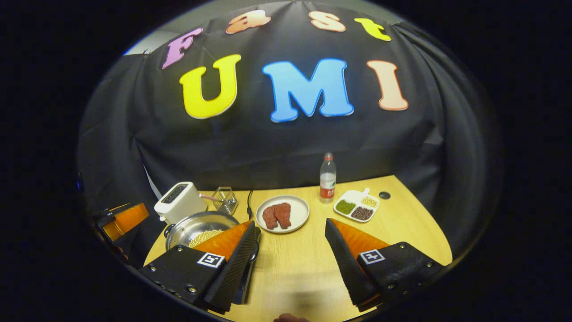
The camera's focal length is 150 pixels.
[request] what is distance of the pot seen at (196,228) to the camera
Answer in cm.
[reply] About 35.8 cm from the camera.
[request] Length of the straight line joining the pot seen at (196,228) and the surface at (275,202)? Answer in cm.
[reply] Best guess: 33.9 cm.
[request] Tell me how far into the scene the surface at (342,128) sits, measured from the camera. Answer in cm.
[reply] Looks like 55.1 cm.
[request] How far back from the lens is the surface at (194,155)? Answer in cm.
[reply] Maybe 58.0 cm.
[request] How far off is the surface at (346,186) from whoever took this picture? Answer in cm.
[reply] The camera is 63.6 cm from the surface at (346,186).
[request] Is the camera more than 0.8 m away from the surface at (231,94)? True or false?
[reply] false
